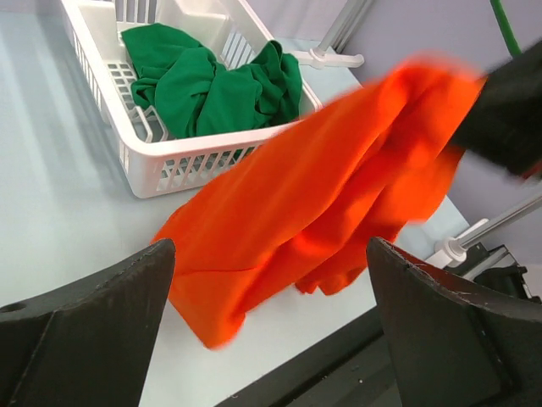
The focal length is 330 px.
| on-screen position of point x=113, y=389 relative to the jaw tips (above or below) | Below |
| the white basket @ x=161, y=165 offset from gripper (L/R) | 5.2 inches left |
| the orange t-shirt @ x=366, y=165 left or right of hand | Right |
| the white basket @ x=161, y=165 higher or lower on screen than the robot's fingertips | Higher |
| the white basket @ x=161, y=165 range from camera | 15.7 inches |
